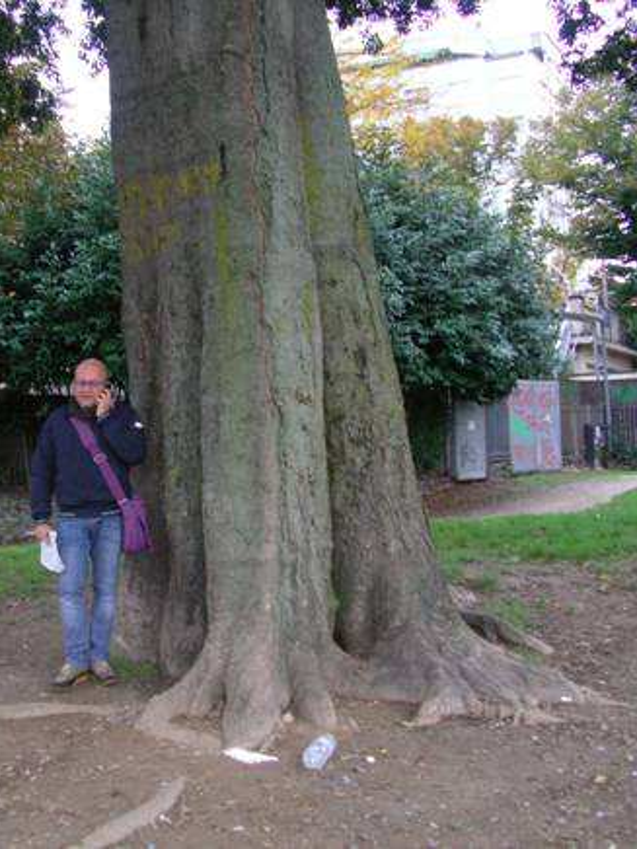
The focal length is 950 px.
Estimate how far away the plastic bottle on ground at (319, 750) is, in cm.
390.8
